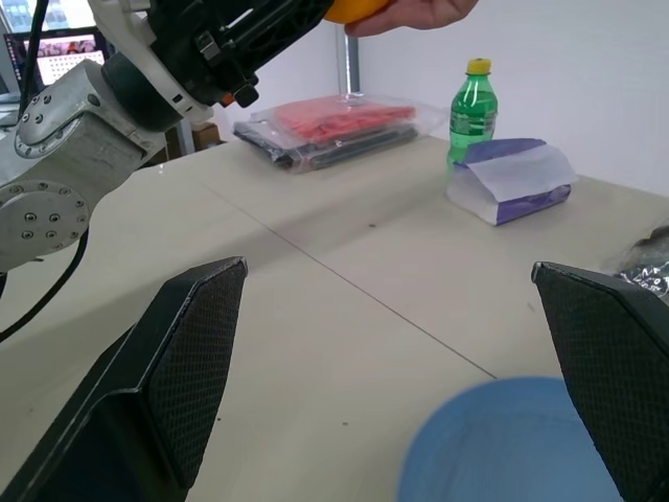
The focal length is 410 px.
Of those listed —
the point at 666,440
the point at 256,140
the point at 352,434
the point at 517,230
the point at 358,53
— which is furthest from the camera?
the point at 358,53

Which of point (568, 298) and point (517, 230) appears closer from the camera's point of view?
point (568, 298)

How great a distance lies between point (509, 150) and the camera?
1.740 ft

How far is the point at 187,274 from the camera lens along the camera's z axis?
0.085m

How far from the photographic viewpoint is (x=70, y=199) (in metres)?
0.233

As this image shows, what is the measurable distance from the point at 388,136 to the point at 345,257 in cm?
36.8

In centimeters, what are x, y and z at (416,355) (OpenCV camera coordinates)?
(7.2, 8.6, 33.8)

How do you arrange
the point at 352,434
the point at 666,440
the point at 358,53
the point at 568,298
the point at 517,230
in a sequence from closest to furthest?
1. the point at 666,440
2. the point at 568,298
3. the point at 352,434
4. the point at 517,230
5. the point at 358,53

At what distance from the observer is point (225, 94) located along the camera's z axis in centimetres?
23.0

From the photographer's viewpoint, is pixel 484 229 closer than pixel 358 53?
Yes

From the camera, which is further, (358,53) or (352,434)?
(358,53)

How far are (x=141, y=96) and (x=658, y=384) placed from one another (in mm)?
248

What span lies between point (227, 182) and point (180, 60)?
0.474 metres

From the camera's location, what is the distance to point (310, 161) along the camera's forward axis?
66.3cm

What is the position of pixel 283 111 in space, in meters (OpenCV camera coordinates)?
(-0.087, -0.268, 0.791)

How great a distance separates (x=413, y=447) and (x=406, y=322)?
13.2 cm

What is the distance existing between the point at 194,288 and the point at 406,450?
0.234m

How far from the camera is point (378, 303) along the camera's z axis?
15.60 inches

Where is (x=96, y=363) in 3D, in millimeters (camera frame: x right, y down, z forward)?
(-35, 17, 62)

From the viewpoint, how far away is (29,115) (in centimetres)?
22.6

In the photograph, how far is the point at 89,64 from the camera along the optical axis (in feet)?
0.749

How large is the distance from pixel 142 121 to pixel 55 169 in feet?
0.173

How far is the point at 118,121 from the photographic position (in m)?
0.224
